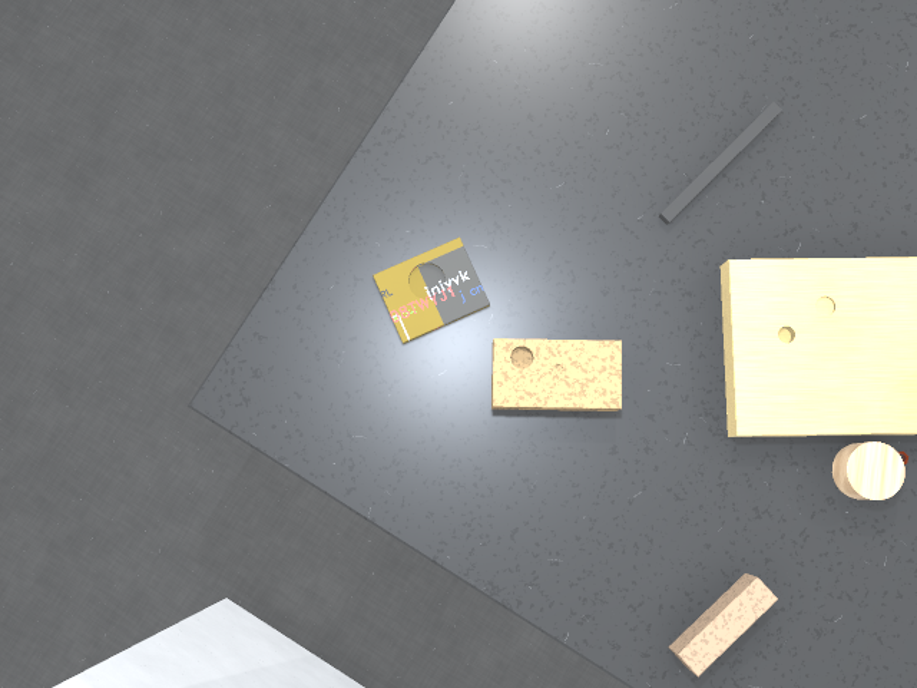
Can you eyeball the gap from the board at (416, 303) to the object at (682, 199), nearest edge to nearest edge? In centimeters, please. 14.5 cm.
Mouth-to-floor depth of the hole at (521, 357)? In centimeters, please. 1.2 cm.
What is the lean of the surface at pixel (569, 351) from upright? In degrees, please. 90°.
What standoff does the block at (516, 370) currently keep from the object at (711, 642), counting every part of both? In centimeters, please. 14.9 cm.
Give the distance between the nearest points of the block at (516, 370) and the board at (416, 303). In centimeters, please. 2.6 cm.
